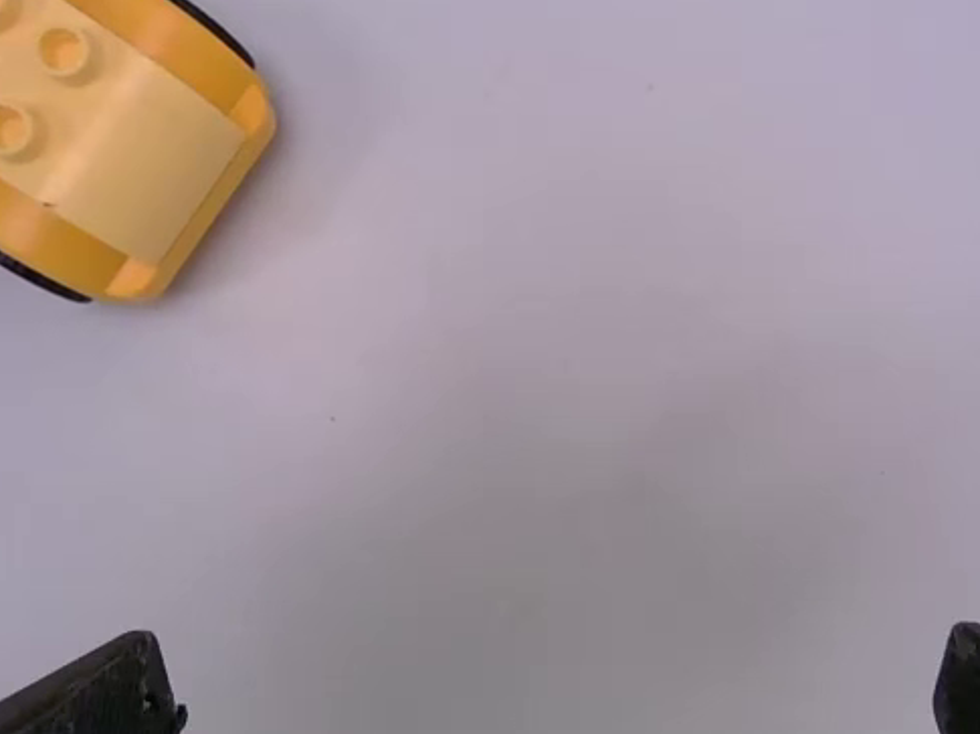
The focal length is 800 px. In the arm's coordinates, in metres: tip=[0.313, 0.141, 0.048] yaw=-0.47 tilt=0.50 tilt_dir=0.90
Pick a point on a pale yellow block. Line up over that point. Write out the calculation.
Pale yellow block: pixel (15, 79)
Spot straight below the gripper: (516, 552)
Error right in the image ≈ -0.086 m
Error up in the image ≈ 0.088 m
Image right, in the arm's axes = (cos(yaw), sin(yaw)) = (cos(-0.47), sin(-0.47)) = (0.892, -0.453)
Image up, in the arm's axes = (-sin(yaw), cos(yaw)) = (0.453, 0.892)
Move = error right × image right + error up × image up = -0.086 × (0.892, -0.453) + 0.088 × (0.453, 0.892) = (-0.037, 0.117) m
Goal = tip + move = (0.313, 0.141) + (-0.037, 0.117) = (0.276, 0.258) m
Length of the move = √((-0.037)² + 0.117²) = 0.123 m
Lined up to begin with (within 0.02 m)? 0.123 ≥ 0.02, so no
